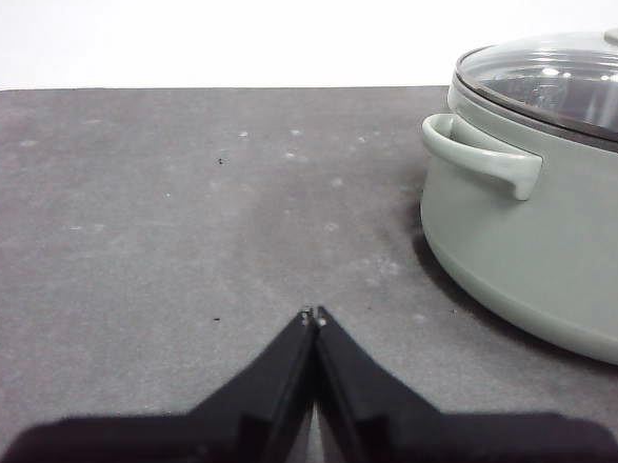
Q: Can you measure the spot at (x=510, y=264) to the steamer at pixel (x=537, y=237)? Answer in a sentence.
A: The distance is about 0.9 in.
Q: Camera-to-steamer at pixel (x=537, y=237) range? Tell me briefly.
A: Somewhere near 9.8 in.
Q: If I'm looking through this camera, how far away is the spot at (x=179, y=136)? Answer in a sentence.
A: That's 21.7 in.
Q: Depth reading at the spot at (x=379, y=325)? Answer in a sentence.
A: It's 11.8 in away.
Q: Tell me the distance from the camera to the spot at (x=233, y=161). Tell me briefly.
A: About 19.7 in from the camera.
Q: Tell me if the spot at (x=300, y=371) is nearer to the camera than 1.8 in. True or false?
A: False
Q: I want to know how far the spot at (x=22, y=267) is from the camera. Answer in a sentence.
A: It's 13.1 in away.
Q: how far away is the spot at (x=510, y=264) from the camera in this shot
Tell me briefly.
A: Looks like 10.4 in.
